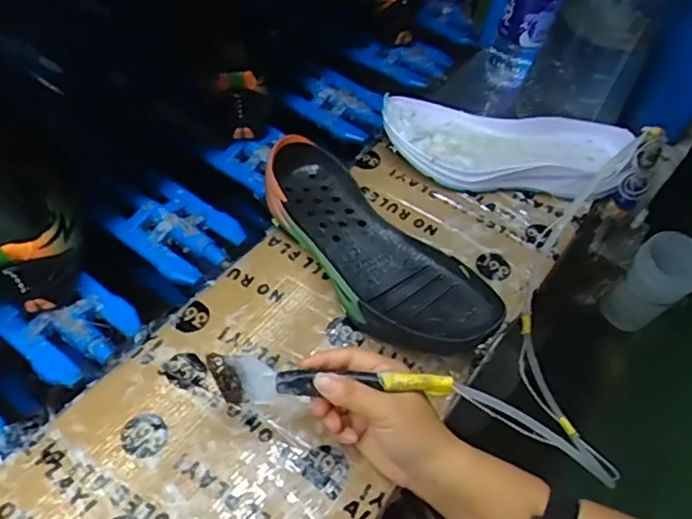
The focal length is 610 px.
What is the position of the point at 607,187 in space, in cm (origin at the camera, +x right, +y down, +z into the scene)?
(30.7, -8.5, 71.3)

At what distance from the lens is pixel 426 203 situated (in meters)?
0.654

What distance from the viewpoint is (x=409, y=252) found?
57.8 centimetres

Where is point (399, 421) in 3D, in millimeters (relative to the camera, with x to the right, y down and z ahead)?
(37, 112, 417)

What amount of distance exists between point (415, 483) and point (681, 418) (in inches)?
41.26

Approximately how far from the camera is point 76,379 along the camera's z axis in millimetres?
528

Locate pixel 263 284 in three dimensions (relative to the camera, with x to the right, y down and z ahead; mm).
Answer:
(-76, 23, 558)

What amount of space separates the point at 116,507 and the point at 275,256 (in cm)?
25.3

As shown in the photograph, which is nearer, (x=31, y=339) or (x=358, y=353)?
(x=358, y=353)

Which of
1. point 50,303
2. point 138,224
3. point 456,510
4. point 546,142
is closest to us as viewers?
point 456,510

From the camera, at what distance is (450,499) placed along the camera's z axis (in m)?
0.426

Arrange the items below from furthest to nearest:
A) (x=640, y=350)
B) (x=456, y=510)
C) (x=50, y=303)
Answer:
(x=640, y=350) > (x=50, y=303) > (x=456, y=510)

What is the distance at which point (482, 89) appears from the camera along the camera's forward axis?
81.3 centimetres

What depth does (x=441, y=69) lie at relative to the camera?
0.859 meters

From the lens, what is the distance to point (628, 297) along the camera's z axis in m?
0.784

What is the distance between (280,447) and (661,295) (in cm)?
54.6

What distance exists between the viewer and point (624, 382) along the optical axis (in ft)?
3.788

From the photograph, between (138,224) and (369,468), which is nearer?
(369,468)

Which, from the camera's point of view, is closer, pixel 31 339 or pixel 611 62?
pixel 31 339

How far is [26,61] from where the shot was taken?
0.800 meters

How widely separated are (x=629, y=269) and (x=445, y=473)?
1.526 ft

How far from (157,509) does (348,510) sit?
138mm

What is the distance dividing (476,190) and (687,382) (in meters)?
0.734
